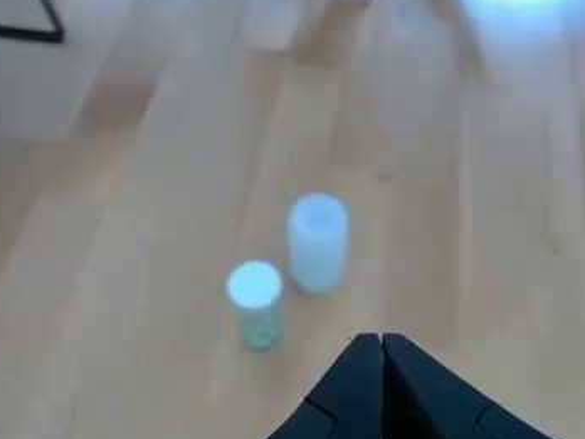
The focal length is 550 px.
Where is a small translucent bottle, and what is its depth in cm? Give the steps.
Position in the image: (254, 281)
Edge pixels: (236, 306), (279, 306)
Apparent size = 279 − 236 = 43 px
Physical size ≈ 2.2 cm
Distance from the camera = focal length × physical size / apparent size = 550 × 2.2 / 43 = 28.1 cm
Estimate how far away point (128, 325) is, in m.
0.324
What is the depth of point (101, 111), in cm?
40.6
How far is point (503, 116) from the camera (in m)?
0.428
